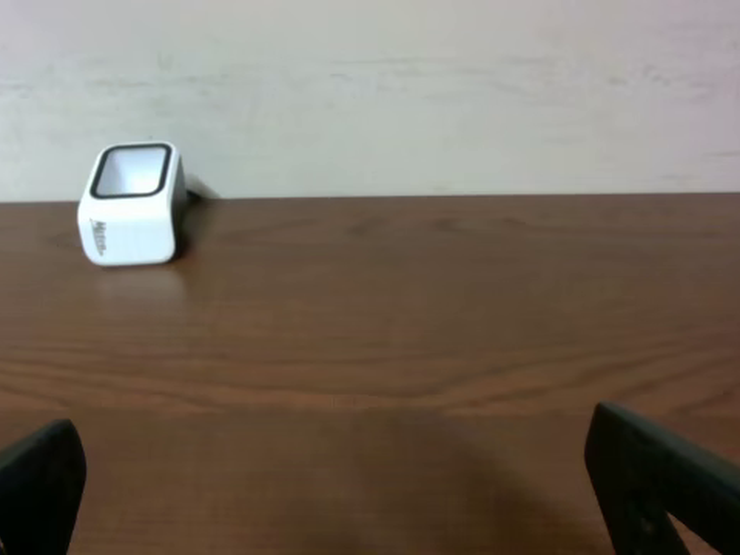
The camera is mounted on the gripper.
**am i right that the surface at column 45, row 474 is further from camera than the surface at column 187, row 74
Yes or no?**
no

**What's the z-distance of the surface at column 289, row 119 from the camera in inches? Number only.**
21.5

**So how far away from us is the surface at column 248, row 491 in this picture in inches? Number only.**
10.5

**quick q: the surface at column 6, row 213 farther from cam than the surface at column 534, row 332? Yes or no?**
yes

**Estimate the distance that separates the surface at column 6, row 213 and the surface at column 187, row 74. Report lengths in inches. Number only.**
11.2

